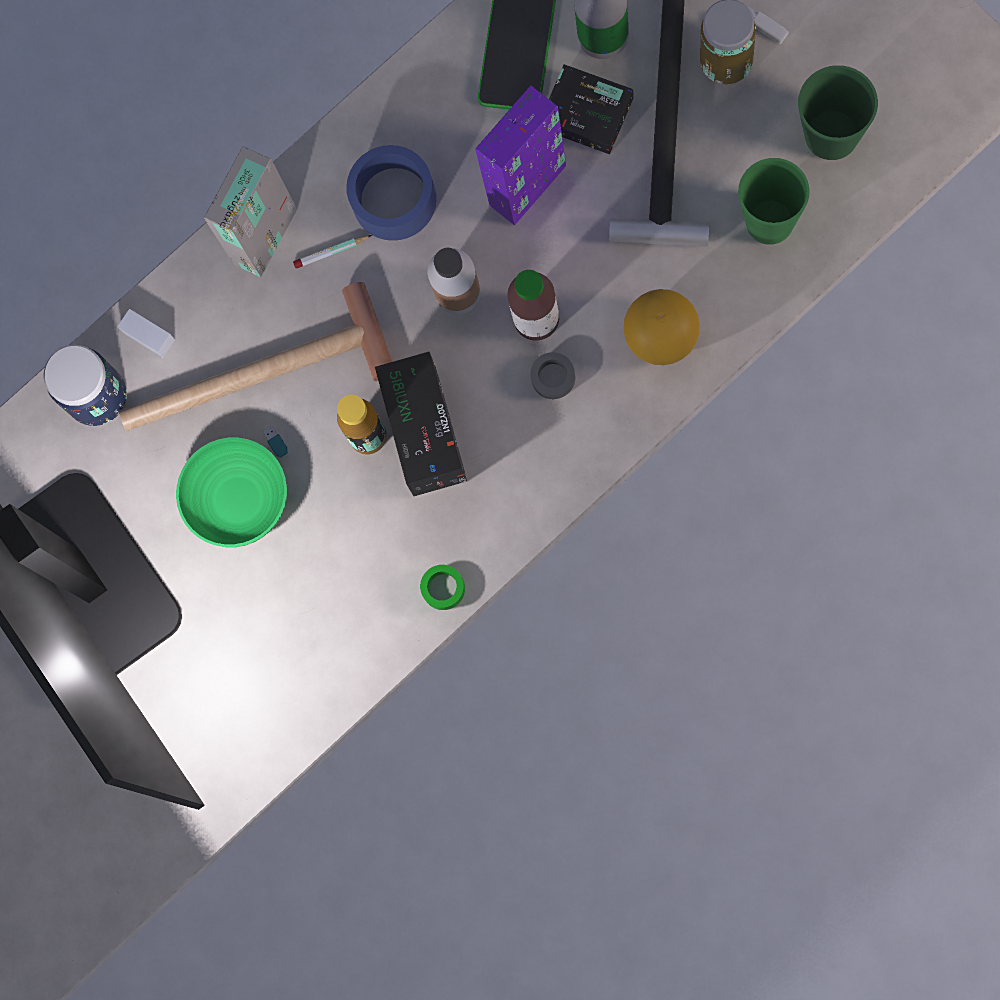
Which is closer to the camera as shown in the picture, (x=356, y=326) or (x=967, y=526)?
(x=356, y=326)

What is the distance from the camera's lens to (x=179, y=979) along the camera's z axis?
3248 mm

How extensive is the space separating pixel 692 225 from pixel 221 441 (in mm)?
573

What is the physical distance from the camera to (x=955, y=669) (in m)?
3.25

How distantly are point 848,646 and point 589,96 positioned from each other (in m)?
1.08

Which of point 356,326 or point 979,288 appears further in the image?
point 979,288

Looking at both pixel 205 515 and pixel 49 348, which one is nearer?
pixel 205 515

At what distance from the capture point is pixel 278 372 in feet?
8.18

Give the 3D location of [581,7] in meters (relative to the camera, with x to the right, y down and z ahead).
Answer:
(0.089, -0.540, 2.452)

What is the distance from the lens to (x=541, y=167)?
2.46 metres

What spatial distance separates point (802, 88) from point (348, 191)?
1.680 ft

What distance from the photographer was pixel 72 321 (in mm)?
3457

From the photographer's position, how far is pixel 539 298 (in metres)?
2.38

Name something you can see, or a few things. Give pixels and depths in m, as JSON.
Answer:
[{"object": "box", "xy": [590, 108], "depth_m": 2.514}, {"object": "cup", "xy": [772, 199], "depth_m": 2.500}]

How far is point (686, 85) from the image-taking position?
8.337 feet

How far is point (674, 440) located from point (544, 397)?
890 mm

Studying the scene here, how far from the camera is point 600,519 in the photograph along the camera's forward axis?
3.33 m

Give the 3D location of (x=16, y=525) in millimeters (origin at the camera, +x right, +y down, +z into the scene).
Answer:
(-477, 25, 2211)
